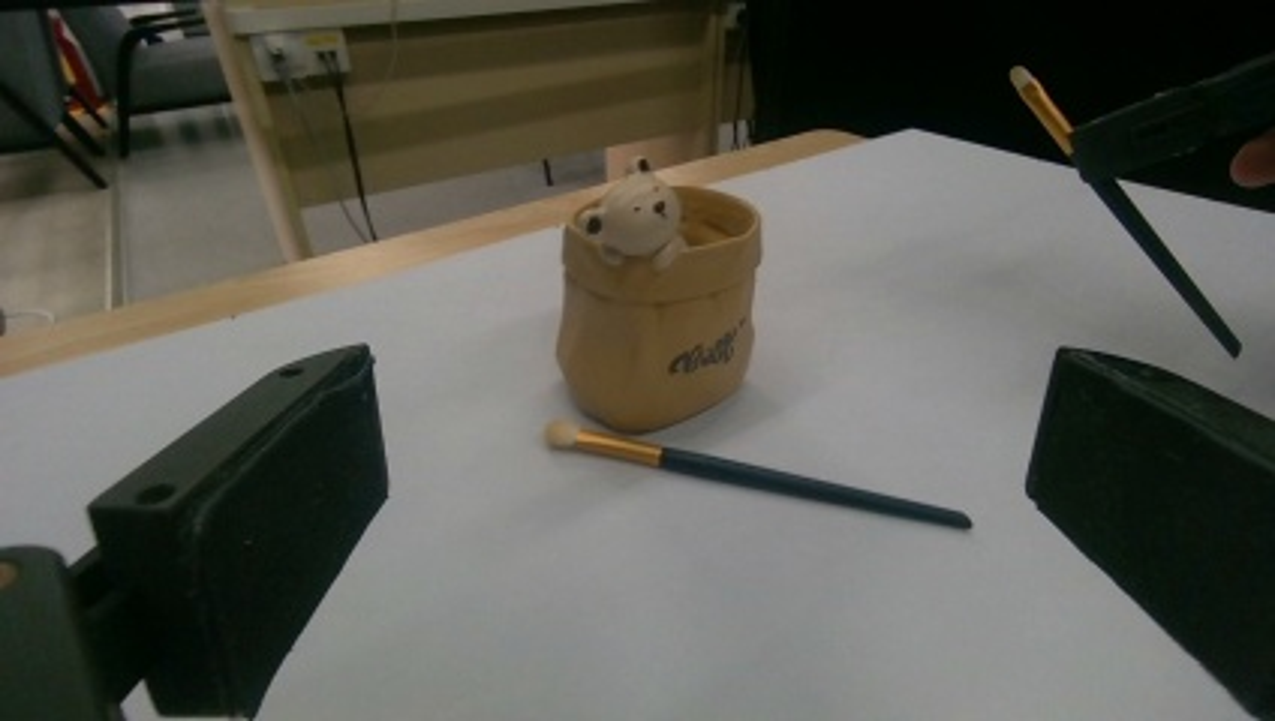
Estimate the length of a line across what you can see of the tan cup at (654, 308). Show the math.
Actual size ≈ 7.4 cm
Edge pixels: (562, 304), (748, 314)
Size in pixels = √((748 − 562)² + (314 − 304)²) = 186 px
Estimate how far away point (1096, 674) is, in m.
0.179
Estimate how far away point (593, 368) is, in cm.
25.4
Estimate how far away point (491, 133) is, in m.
1.612
